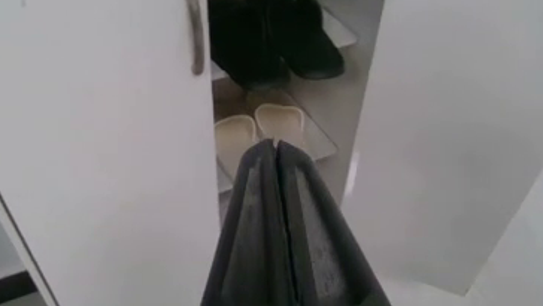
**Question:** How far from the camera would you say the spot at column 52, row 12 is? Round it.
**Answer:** Approximately 40 cm.

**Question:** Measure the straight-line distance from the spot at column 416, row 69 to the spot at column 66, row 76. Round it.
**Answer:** Approximately 42 cm.

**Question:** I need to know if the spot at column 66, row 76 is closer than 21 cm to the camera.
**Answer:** No.

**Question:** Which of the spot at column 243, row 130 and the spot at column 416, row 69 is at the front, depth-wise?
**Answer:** The spot at column 416, row 69.

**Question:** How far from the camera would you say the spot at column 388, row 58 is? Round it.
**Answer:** Approximately 65 cm.

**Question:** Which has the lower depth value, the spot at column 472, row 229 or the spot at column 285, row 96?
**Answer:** The spot at column 472, row 229.

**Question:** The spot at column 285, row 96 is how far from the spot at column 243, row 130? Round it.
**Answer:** Approximately 12 cm.

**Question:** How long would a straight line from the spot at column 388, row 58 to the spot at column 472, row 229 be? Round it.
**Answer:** Approximately 32 cm.

